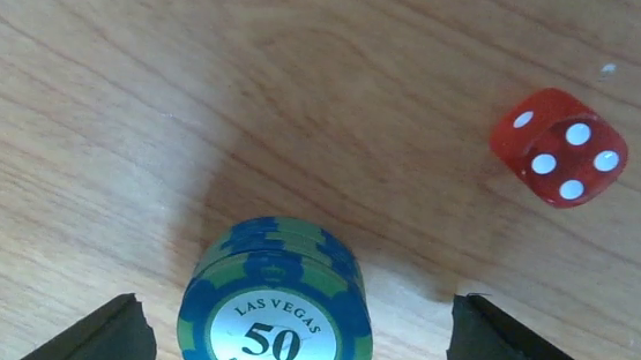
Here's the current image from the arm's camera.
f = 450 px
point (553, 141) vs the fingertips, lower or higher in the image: higher
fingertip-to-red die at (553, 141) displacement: right by 42 mm, up by 42 mm, back by 3 mm
